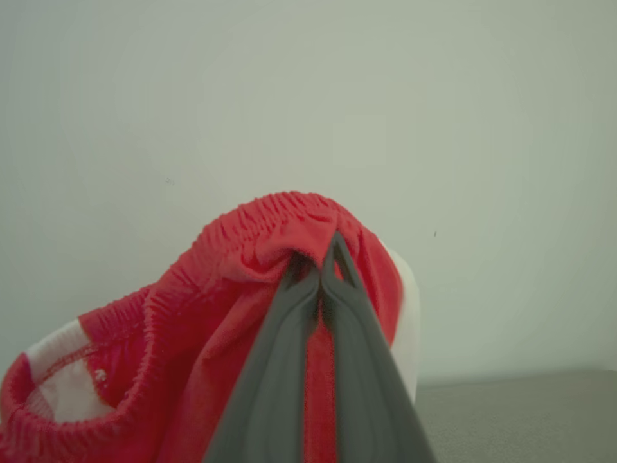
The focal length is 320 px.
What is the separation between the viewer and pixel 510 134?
0.39m

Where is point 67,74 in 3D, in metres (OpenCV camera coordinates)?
(-0.199, -0.130, 0.253)

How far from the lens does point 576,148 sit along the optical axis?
42.1 centimetres

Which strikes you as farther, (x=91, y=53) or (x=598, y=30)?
(x=598, y=30)

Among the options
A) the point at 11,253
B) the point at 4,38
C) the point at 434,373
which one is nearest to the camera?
the point at 4,38

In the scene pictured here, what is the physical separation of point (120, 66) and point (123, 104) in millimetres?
31

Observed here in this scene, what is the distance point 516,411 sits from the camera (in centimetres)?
45.7

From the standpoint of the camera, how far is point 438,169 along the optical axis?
0.39 meters

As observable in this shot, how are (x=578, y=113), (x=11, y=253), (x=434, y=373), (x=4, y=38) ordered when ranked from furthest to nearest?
(x=434, y=373) > (x=578, y=113) > (x=11, y=253) > (x=4, y=38)

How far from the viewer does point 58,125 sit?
269 millimetres

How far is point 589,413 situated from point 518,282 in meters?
0.23

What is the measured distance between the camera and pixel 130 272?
1.161ft

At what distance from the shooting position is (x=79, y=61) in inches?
9.89

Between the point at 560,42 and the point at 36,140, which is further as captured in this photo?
the point at 560,42

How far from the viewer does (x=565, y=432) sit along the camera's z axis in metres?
0.44

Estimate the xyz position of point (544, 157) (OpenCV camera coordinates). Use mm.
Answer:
(310, -97, 416)

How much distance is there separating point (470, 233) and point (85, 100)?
471 millimetres

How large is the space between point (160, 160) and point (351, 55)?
0.683 feet

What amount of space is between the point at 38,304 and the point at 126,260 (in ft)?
0.37

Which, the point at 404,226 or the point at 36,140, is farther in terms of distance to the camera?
the point at 404,226

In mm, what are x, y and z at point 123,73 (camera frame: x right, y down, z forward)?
(-157, -134, 263)

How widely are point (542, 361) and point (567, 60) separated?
0.57 meters

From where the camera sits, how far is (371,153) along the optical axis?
1.167 feet
